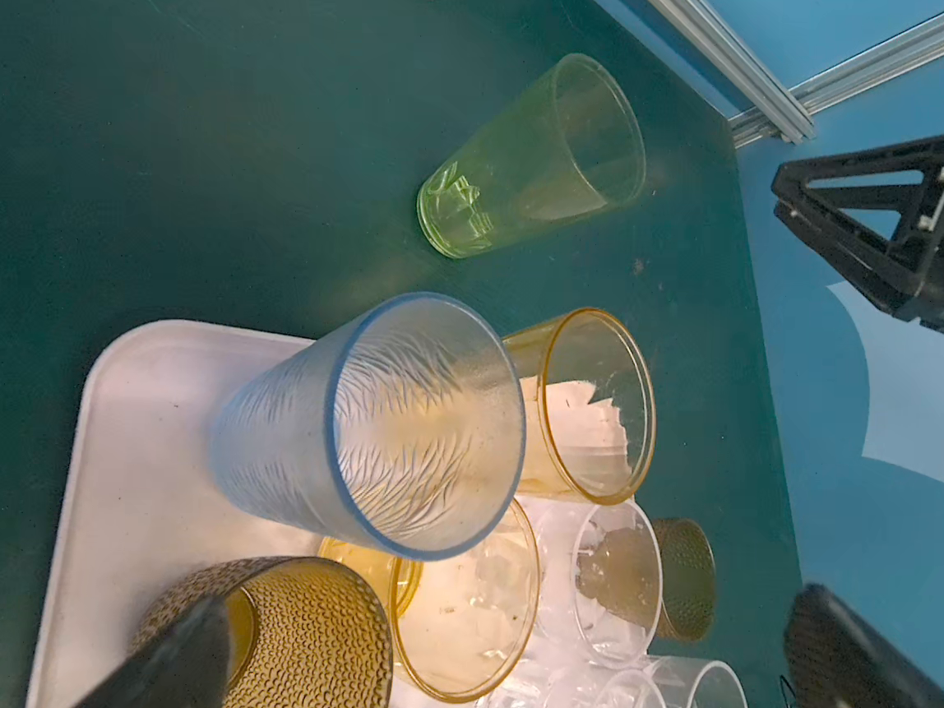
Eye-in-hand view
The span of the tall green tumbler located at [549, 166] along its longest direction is 151 millimetres.
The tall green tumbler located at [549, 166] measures 72 millimetres across.
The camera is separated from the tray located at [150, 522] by 236 millimetres.
